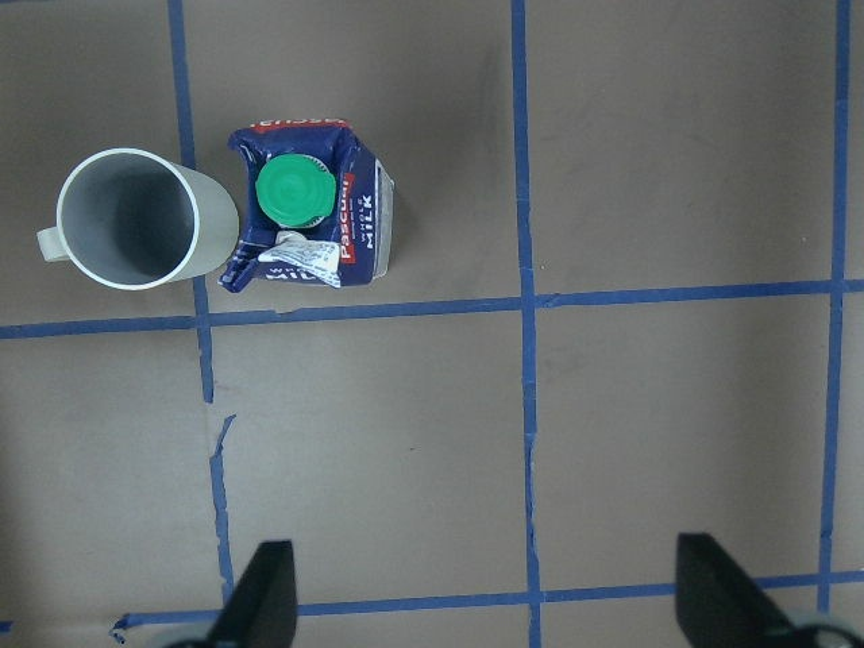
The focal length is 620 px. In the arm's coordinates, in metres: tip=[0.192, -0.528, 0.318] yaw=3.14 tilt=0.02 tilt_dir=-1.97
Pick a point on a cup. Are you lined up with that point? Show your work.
Cup: at (145, 222)
Going straight down, the gripper lands at: (448, 370)
Error right in the image ≈ -0.221 m
Error up in the image ≈ 0.116 m
Image right, in the arm's axes = (cos(yaw), sin(yaw)) = (cos(3.14), sin(3.14)) = (-1.000, 0.002)
Image up, in the arm's axes = (-sin(yaw), cos(yaw)) = (-0.002, -1.000)
Move = error right · image right + error up · image up = -0.221 · (-1.000, 0.002) + 0.116 · (-0.002, -1.000) = (0.221, -0.116) m
Target = tip + move = (0.192, -0.528) + (0.221, -0.116) = (0.413, -0.644) m
Distance to move = √(0.221² + (-0.116)²) = 0.250 m
Lined up (within 0.02 m)? 0.250 ≥ 0.02, so no
